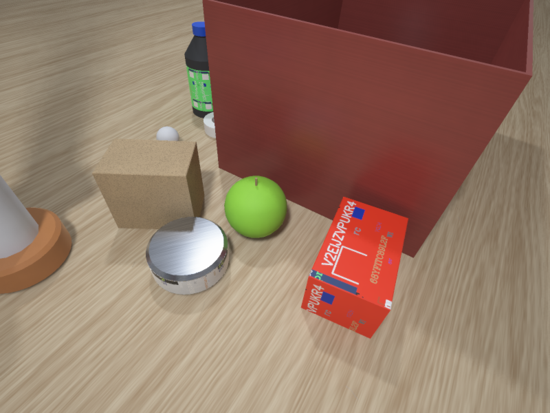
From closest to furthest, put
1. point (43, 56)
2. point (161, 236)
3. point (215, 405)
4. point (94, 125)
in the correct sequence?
point (215, 405)
point (161, 236)
point (94, 125)
point (43, 56)

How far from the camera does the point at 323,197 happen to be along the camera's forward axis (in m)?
0.39

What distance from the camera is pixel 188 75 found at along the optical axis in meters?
0.53

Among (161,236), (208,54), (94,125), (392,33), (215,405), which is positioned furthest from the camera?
(392,33)

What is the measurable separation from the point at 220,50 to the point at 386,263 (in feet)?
0.94

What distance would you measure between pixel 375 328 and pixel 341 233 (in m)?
0.09

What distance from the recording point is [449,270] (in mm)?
361

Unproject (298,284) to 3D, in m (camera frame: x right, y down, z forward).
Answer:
(0.026, 0.086, 0.337)

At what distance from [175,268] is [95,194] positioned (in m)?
0.20

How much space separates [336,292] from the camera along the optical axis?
271 millimetres

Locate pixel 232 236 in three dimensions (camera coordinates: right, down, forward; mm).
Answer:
(-52, 37, 379)

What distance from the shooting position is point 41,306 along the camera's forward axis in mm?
304

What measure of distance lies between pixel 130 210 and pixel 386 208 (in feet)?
0.97

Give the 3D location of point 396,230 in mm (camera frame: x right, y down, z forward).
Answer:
(126, 25, 316)

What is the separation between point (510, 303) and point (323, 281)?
228 mm

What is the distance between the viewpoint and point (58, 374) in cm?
26.3

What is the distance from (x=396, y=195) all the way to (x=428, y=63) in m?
0.13

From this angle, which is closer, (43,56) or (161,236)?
(161,236)

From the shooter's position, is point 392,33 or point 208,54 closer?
point 208,54

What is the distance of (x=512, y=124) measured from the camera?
61.8 cm

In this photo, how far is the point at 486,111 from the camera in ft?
0.79

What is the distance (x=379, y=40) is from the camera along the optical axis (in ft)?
0.82

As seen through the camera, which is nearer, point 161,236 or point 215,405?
point 215,405
